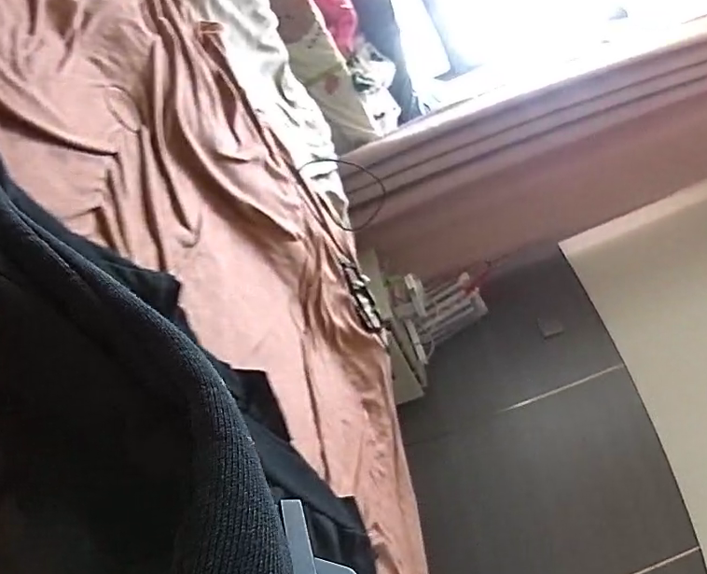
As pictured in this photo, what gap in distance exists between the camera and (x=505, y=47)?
2427 mm

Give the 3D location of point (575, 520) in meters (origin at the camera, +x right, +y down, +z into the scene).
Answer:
(0.721, 0.685, 1.602)

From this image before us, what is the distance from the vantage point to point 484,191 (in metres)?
1.93

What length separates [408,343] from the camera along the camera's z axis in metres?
1.91

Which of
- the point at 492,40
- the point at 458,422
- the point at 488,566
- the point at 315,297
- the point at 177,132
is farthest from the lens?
the point at 492,40

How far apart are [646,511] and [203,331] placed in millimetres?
1638

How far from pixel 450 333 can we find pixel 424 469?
0.53 meters

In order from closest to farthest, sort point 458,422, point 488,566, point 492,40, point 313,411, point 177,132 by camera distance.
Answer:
point 177,132 → point 313,411 → point 488,566 → point 458,422 → point 492,40

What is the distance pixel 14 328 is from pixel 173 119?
19.89 inches

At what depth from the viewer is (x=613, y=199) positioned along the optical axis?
6.659 feet

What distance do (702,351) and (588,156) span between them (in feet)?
2.61

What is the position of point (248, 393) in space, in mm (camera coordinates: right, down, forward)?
(-86, 88, 465)

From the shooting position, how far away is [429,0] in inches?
89.07

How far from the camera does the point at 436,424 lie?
1952 mm

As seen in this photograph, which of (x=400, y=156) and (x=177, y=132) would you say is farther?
(x=400, y=156)

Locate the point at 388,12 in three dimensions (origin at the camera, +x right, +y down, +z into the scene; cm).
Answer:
(15.8, -95.0, 184.2)

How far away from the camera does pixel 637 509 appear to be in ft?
5.13

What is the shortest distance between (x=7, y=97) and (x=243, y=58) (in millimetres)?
795

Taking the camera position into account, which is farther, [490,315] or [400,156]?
[490,315]

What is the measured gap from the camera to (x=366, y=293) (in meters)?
1.04

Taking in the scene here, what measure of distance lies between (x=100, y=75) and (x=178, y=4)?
0.33 meters

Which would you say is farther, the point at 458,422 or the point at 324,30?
the point at 458,422

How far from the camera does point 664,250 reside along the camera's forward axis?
6.999ft
